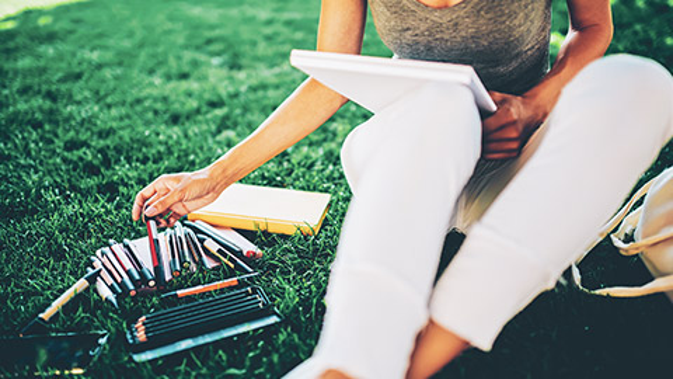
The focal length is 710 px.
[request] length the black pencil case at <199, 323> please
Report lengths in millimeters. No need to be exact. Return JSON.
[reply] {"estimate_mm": 180}
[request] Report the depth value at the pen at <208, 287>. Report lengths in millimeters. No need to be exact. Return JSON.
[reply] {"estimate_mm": 941}
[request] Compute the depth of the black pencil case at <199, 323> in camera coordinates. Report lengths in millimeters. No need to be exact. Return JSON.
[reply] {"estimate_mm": 857}
